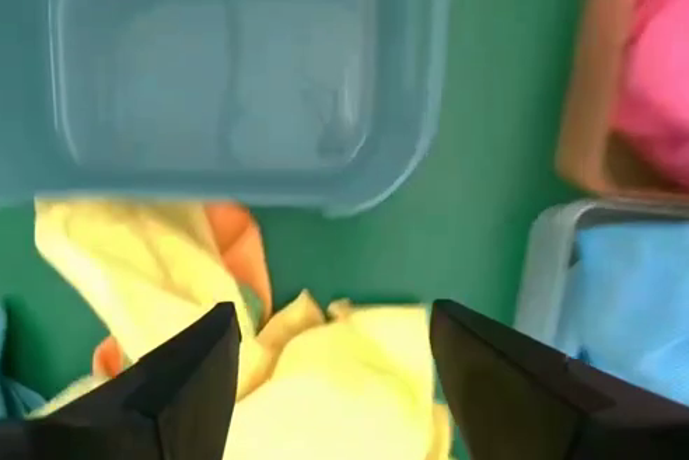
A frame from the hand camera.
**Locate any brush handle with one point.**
Brush handle not visible

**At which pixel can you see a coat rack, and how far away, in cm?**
Coat rack not found

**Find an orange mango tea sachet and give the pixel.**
Not in the image

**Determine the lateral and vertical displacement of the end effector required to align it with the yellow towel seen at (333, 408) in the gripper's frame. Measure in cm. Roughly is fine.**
Right 2 cm; down 14 cm

